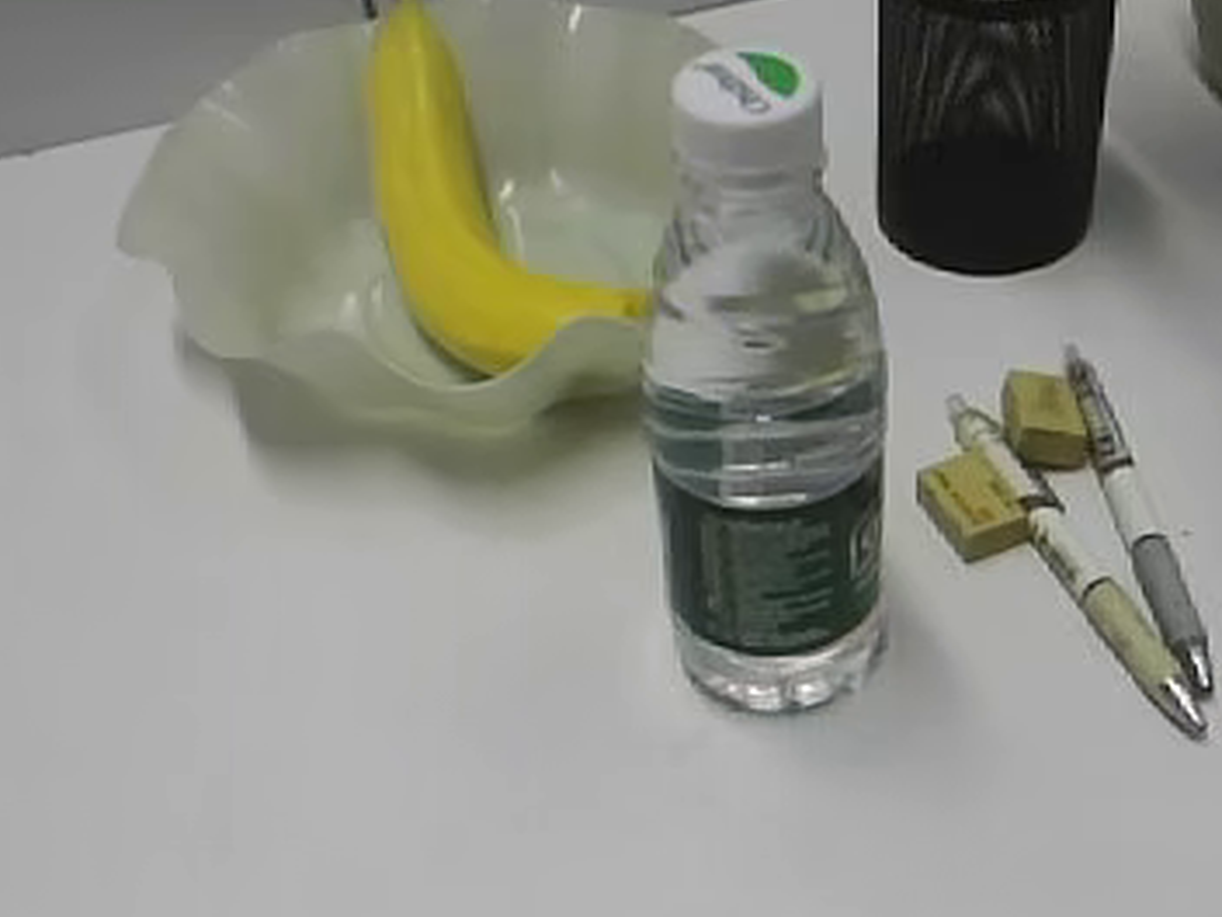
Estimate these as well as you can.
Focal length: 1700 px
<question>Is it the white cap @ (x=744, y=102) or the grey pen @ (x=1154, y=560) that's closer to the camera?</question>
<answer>the white cap</answer>
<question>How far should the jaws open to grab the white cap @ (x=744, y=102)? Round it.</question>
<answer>3 centimetres</answer>
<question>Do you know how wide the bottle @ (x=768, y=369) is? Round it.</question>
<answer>5 centimetres</answer>
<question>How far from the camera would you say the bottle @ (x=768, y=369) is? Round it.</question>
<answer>37 centimetres</answer>
